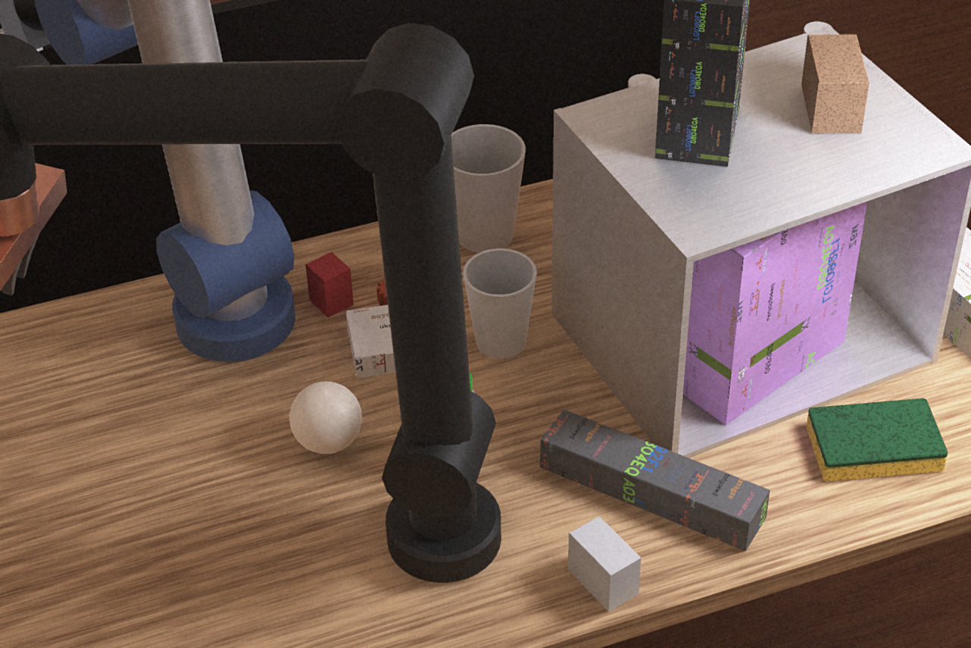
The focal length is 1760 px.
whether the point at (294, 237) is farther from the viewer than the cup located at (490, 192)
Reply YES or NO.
YES
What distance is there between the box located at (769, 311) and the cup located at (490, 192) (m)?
0.34 metres or so.
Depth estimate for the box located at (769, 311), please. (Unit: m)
The box located at (769, 311) sits about 1.59 metres away.
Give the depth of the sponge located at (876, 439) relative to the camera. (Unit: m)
Roughly 1.60 metres from the viewpoint.
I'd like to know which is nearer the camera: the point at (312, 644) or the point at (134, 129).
the point at (134, 129)
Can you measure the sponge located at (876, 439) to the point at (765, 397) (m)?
0.12 metres or so.
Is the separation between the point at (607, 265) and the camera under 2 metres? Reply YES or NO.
YES
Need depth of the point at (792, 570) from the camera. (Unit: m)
Roughly 1.53 metres.
